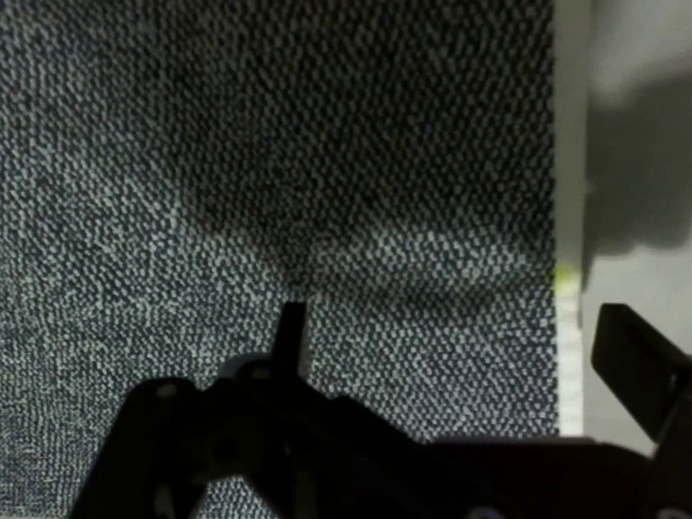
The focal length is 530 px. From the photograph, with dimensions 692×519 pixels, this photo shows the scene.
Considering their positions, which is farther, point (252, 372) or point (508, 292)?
point (508, 292)

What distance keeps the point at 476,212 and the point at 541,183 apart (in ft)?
0.067

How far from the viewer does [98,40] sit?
153mm

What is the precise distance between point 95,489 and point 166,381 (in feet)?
0.090

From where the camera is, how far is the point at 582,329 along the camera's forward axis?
0.178m

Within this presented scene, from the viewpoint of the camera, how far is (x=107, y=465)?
8.8cm

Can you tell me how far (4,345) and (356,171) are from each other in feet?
0.546

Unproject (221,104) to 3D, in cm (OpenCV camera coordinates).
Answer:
(-3.6, -4.5, 15.6)

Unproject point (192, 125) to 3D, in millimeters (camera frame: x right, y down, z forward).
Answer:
(-46, -40, 161)

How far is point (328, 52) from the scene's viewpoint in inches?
5.65

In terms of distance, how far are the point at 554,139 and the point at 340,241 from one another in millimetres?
71

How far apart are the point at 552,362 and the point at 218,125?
137 millimetres

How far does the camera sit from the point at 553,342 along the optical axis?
180 millimetres

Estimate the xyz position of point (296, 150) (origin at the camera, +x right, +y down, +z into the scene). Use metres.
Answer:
(-0.015, -0.033, 0.158)

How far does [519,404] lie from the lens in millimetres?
196

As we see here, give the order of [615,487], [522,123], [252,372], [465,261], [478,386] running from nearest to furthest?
[615,487] → [252,372] → [522,123] → [465,261] → [478,386]

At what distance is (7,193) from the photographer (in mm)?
181

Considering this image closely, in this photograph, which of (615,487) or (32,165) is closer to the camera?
(615,487)

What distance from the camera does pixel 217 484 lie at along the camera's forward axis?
0.237 metres

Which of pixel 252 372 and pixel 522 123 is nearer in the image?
pixel 252 372

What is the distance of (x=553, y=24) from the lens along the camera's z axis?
0.130 metres

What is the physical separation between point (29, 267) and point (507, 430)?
0.188 meters

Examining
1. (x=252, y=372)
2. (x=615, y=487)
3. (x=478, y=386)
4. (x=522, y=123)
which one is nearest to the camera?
(x=615, y=487)
